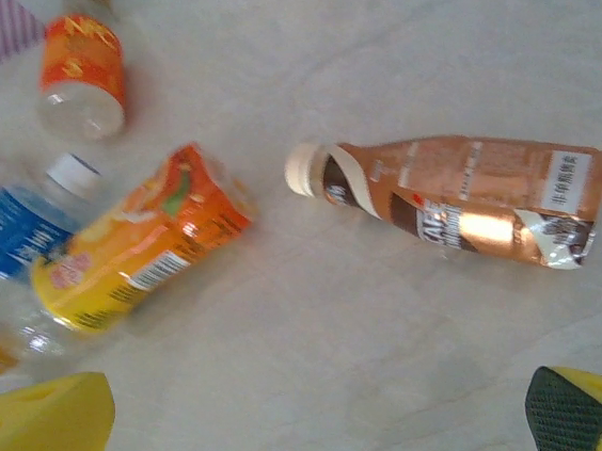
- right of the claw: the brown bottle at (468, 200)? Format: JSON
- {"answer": true}
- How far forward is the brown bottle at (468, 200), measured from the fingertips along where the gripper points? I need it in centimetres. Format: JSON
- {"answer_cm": 11.0}
